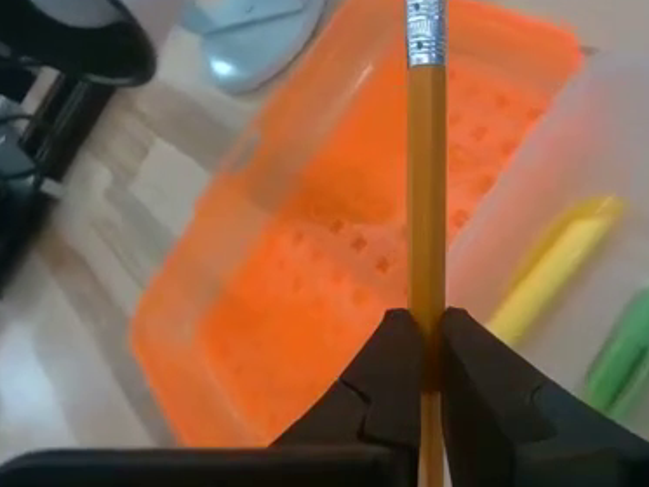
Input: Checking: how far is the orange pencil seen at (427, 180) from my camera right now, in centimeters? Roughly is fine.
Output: 10 cm
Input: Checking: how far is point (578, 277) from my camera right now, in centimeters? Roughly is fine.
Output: 19 cm
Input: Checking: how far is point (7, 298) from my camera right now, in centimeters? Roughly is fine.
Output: 47 cm
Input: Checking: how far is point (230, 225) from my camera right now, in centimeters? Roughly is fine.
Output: 29 cm
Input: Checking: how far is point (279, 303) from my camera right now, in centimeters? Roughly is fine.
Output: 27 cm
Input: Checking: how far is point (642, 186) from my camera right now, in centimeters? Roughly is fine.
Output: 18 cm
